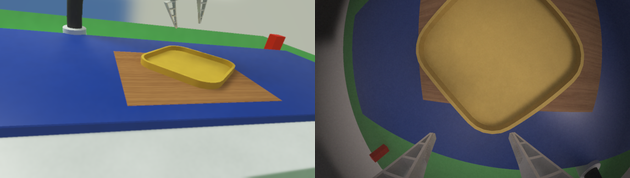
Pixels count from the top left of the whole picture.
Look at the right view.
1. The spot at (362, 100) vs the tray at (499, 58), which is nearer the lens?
The tray at (499, 58).
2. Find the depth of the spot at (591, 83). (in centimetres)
14.5cm.
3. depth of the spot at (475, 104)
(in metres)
0.223m.
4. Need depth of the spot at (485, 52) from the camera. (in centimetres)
19.2cm.
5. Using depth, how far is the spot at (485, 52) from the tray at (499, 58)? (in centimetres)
2.6cm.
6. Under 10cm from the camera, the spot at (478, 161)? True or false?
False.
